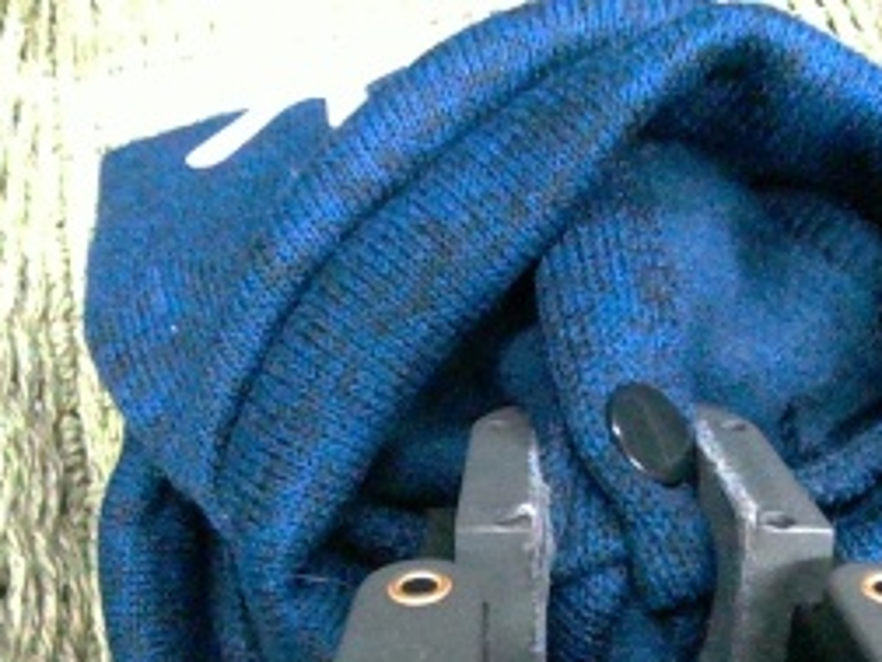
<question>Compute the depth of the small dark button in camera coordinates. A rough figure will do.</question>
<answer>9 cm</answer>
